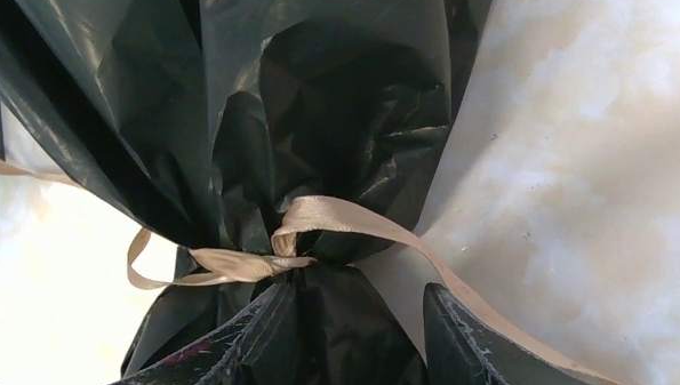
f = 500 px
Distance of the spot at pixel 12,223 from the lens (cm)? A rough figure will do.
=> ~29 centimeters
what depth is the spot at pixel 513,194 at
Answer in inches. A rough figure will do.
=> ~6 inches
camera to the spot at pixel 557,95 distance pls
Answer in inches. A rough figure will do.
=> ~6 inches
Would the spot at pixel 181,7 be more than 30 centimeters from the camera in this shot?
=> no
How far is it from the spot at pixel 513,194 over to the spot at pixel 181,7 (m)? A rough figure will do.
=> ~0.11 meters
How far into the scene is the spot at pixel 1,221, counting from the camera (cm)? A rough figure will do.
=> ~29 centimeters
